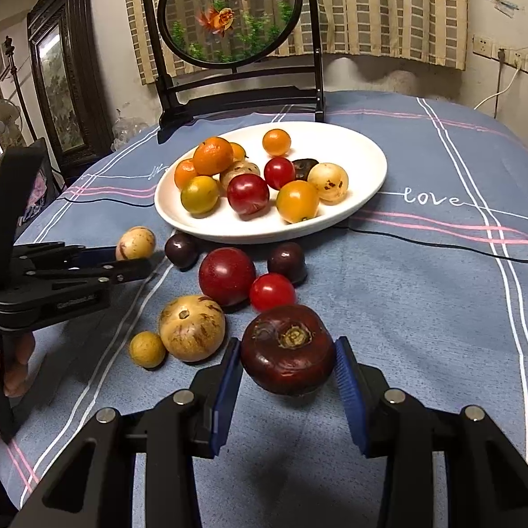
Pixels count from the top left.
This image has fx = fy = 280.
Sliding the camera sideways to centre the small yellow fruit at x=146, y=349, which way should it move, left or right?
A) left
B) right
A) left
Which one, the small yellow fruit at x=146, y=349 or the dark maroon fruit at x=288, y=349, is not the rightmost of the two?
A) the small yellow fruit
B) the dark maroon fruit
A) the small yellow fruit
